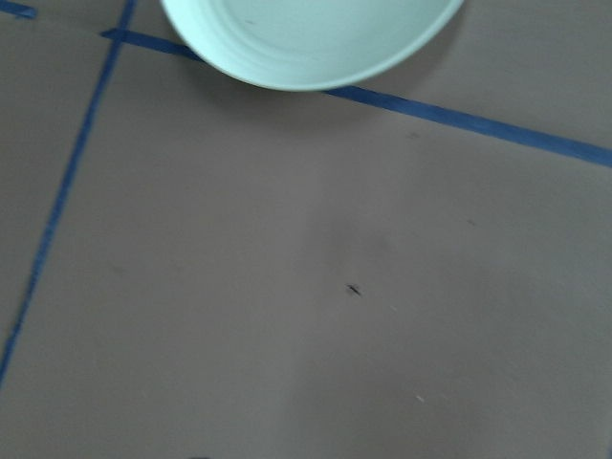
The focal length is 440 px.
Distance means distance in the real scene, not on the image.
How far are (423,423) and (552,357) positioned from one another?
8.5 centimetres

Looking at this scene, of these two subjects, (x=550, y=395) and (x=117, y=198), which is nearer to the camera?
(x=550, y=395)

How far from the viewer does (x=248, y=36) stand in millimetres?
304

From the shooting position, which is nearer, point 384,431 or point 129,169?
point 384,431

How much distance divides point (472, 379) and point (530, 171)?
5.16 inches

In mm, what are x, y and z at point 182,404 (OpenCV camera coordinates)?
(-88, 124, 311)

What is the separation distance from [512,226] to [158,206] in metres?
0.246

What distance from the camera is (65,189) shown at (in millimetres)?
357

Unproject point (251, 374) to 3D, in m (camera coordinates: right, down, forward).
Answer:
(-0.038, 0.100, 0.301)

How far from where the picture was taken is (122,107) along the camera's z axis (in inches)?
13.87

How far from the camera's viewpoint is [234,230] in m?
0.316

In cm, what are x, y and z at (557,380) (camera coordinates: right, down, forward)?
(14.4, 8.8, 25.5)

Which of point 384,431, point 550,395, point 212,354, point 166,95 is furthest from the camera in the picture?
point 166,95

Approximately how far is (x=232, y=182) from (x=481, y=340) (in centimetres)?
19.6

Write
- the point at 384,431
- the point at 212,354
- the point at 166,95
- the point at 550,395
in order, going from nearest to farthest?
the point at 550,395, the point at 384,431, the point at 212,354, the point at 166,95

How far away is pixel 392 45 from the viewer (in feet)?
0.944

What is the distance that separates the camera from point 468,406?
0.869 ft

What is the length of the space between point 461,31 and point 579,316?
0.624 feet

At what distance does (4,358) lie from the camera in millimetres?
351

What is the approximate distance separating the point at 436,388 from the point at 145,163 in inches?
10.28

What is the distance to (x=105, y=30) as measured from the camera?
0.365m

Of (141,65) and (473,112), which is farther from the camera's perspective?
(141,65)

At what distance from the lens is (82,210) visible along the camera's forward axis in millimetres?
351
